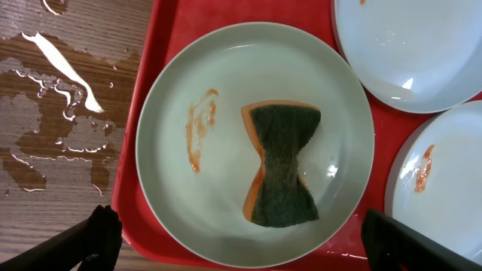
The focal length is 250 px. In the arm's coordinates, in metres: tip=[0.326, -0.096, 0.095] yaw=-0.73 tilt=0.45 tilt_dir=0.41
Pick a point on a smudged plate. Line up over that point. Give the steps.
Smudged plate: at (437, 208)
Where the gripper would land: (214, 171)
Offset right in the picture ≈ 0.226 m
Offset up in the picture ≈ -0.044 m
Picture right, in the arm's axes = (cos(yaw), sin(yaw)) = (cos(-0.73), sin(-0.73)) = (0.745, -0.667)
Picture up, in the arm's axes = (-sin(yaw), cos(yaw)) = (0.667, 0.745)
Move = offset right × picture right + offset up × picture up = 0.226 × (0.745, -0.667) + (-0.044) × (0.667, 0.745) = (0.139, -0.184) m
Target = tip + move = (0.326, -0.096) + (0.139, -0.184) = (0.465, -0.280) m
Length of the move = √(0.139² + (-0.184)²) = 0.231 m
Already lined up (within 0.02 m)? 0.231 ≥ 0.02, so no
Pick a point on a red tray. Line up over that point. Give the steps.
Red tray: at (184, 19)
Where the gripper would land: (214, 171)
Offset right in the picture ≈ -0.023 m
Offset up in the picture ≈ 0.117 m
Picture right, in the arm's axes = (cos(yaw), sin(yaw)) = (cos(-0.73), sin(-0.73)) = (0.745, -0.667)
Picture up, in the arm's axes = (-sin(yaw), cos(yaw)) = (0.667, 0.745)
Move = offset right × picture right + offset up × picture up = -0.023 × (0.745, -0.667) + 0.117 × (0.667, 0.745) = (0.061, 0.103) m
Target = tip + move = (0.326, -0.096) + (0.061, 0.103) = (0.387, 0.007) m
Length of the move = √(0.061² + 0.103²) = 0.120 m
Already lined up (within 0.02 m)? 0.120 ≥ 0.02, so no
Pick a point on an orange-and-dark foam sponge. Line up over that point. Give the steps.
Orange-and-dark foam sponge: at (282, 121)
Where the gripper would land: (214, 171)
Offset right in the picture ≈ 0.042 m
Offset up in the picture ≈ 0.040 m
Picture right, in the arm's axes = (cos(yaw), sin(yaw)) = (cos(-0.73), sin(-0.73)) = (0.745, -0.667)
Picture up, in the arm's axes = (-sin(yaw), cos(yaw)) = (0.667, 0.745)
Move = offset right × picture right + offset up × picture up = 0.042 × (0.745, -0.667) + 0.040 × (0.667, 0.745) = (0.058, 0.002) m
Target = tip + move = (0.326, -0.096) + (0.058, 0.002) = (0.384, -0.094) m
Length of the move = √(0.058² + 0.002²) = 0.058 m
Already lined up (within 0.02 m)? 0.058 ≥ 0.02, so no
